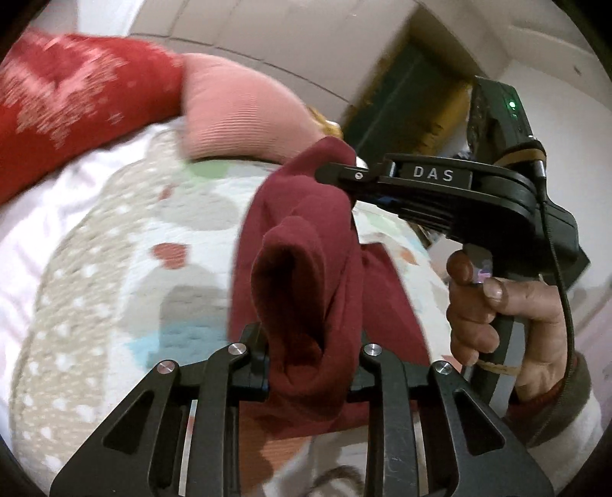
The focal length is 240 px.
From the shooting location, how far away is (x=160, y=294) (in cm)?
19.4

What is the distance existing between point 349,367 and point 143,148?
45.6 centimetres

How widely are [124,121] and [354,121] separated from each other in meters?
2.978

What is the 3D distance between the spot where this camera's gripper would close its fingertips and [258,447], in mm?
123

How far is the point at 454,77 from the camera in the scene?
1.849 metres

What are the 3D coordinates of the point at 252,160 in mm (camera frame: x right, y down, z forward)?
(-103, -183, 452)

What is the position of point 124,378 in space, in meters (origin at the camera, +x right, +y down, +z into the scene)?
(-0.139, 0.100, 0.123)

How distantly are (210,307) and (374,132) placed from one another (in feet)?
10.896

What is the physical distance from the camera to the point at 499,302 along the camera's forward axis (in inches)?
3.48

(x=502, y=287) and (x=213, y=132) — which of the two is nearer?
(x=502, y=287)

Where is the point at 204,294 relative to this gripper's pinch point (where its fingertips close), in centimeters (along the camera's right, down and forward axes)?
(-9.9, 1.0, 9.0)

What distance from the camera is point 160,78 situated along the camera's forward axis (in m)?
0.336

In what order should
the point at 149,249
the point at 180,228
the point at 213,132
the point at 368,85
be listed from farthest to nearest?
the point at 368,85 → the point at 213,132 → the point at 180,228 → the point at 149,249

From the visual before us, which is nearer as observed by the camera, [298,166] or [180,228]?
[298,166]

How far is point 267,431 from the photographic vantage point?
0.472 ft

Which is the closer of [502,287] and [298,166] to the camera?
[502,287]

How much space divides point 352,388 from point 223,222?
0.936 feet

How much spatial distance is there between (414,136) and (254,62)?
2055 mm

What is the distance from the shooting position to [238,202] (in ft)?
1.177

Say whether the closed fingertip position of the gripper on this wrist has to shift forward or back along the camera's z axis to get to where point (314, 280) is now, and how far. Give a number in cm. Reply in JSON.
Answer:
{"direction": "back", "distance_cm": 5.2}

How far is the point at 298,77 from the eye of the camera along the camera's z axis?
60.80 inches

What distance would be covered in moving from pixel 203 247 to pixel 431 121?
2.998 meters

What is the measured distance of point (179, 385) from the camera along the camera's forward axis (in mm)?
60

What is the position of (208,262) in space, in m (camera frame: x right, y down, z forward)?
(-0.106, 0.015, 0.251)

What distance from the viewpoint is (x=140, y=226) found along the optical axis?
0.227 metres

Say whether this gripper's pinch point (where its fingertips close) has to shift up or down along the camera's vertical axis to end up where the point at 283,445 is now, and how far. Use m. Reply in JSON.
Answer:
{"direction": "down", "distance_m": 0.125}

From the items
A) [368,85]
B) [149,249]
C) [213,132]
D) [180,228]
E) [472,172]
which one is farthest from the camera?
[368,85]
